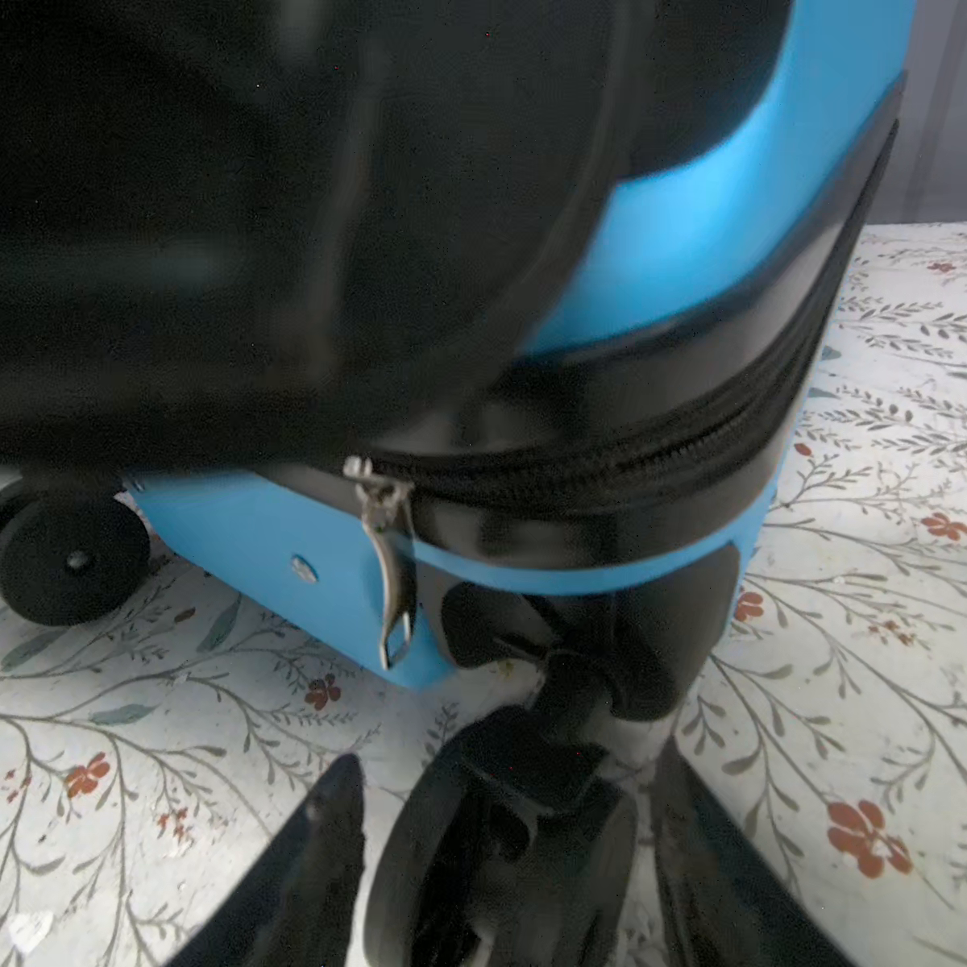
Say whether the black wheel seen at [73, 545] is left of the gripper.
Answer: Yep
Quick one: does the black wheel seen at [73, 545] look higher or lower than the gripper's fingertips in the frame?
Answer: Higher
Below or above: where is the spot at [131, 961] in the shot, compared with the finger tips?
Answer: Below
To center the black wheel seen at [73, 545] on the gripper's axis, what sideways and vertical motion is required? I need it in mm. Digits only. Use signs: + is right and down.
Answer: [-196, 51]
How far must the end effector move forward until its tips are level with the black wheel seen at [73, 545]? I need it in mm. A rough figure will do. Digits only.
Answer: 146
